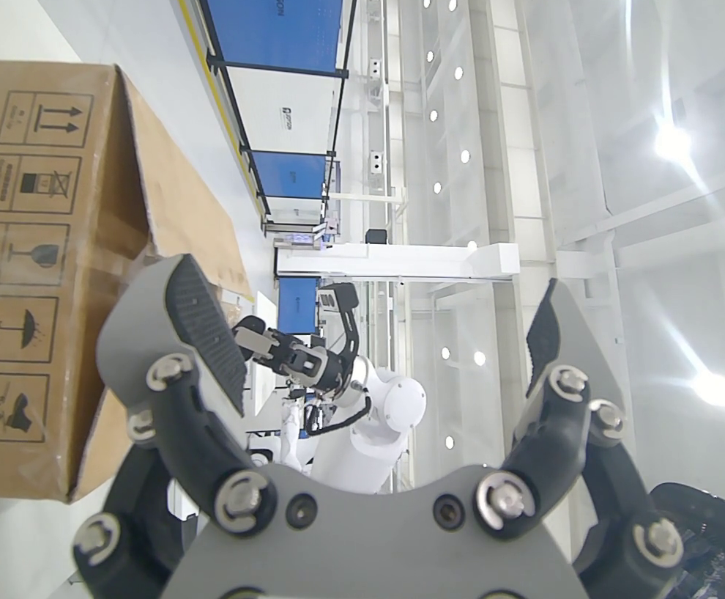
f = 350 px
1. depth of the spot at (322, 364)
The camera sees the spot at (322, 364) at a depth of 46.4 cm.
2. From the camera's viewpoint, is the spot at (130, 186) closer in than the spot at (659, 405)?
yes
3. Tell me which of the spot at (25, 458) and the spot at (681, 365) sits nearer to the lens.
Between the spot at (25, 458) and the spot at (681, 365), the lens is nearest to the spot at (25, 458).
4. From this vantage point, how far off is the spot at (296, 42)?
The camera sees the spot at (296, 42) at a depth of 260.7 cm.
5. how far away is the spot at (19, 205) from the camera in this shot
Seen from the camera, the spot at (19, 205) lies at a depth of 17.7 cm.
